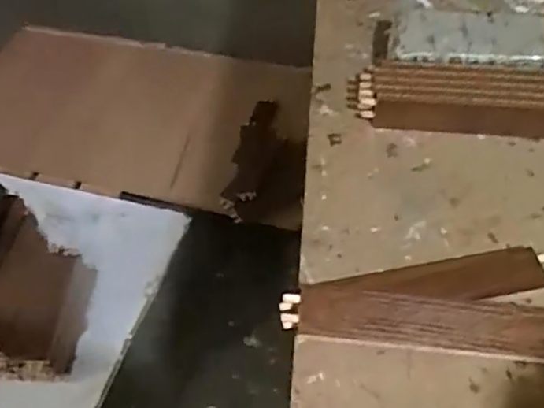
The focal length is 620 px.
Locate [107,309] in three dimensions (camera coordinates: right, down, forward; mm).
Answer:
(-374, 240, 1407)

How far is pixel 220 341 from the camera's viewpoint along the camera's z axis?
1484mm

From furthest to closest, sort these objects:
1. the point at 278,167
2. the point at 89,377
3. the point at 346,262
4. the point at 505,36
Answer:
the point at 278,167 > the point at 89,377 > the point at 505,36 > the point at 346,262

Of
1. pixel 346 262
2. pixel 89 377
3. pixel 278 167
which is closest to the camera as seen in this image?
pixel 346 262

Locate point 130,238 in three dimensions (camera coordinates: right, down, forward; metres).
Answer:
(-0.348, 0.084, 1.522)

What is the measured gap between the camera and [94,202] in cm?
159.0

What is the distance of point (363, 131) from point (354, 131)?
11mm

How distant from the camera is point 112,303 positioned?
1.413m

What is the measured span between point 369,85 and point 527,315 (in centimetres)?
32.3

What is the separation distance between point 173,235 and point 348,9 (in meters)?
0.803

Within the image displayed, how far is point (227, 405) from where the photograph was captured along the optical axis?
4.634 feet

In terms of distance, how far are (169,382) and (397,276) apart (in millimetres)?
968

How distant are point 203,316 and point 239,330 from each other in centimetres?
10.1

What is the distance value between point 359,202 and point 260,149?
888 mm

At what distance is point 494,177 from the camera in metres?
0.715

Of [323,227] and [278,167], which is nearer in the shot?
[323,227]

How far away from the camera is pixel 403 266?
2.133 feet

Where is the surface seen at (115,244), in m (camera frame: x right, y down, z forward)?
(-0.384, 0.099, 1.520)

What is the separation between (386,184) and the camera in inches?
28.14

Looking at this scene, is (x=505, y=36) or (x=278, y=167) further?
(x=278, y=167)

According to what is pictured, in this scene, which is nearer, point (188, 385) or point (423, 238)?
point (423, 238)

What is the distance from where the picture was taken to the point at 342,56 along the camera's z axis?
89.0cm

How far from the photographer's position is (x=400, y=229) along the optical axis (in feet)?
2.218
